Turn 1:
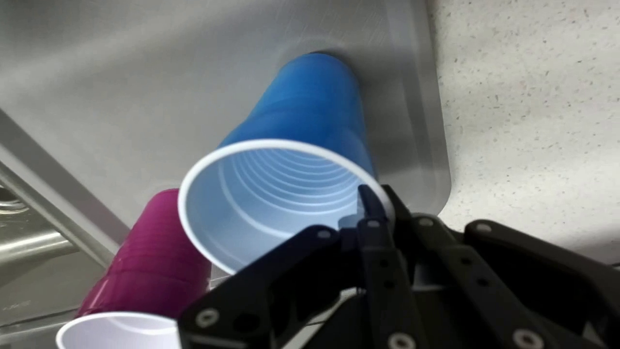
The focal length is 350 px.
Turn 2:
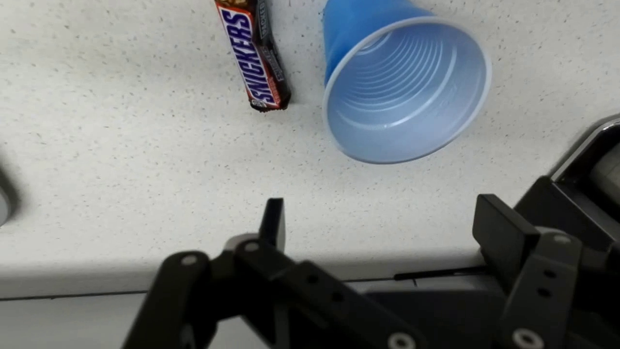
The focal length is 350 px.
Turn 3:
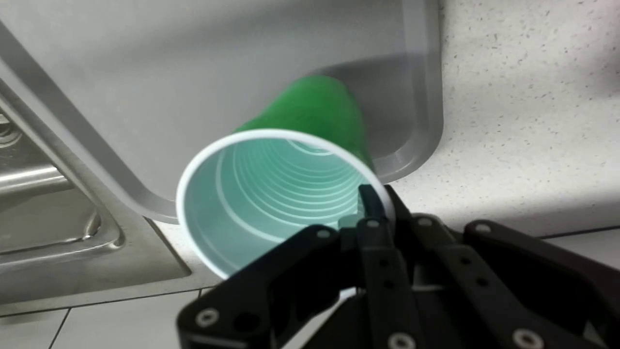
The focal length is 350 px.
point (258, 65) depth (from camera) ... 0.268 m
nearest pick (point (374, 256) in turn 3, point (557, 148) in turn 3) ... point (374, 256) in turn 3
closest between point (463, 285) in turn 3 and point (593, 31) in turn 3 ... point (463, 285) in turn 3
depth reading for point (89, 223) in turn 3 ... 0.415 m
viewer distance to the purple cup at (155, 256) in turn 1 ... 0.235 m
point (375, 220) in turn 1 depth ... 0.123 m
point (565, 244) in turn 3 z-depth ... 0.420 m
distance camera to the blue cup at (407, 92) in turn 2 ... 0.242 m
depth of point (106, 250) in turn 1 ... 0.345 m
